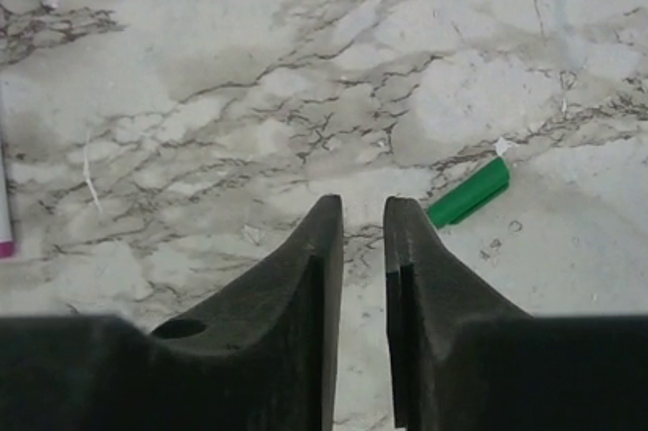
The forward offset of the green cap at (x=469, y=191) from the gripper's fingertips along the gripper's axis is 74 millimetres.
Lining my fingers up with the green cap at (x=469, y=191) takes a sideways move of 42 millimetres to the right.
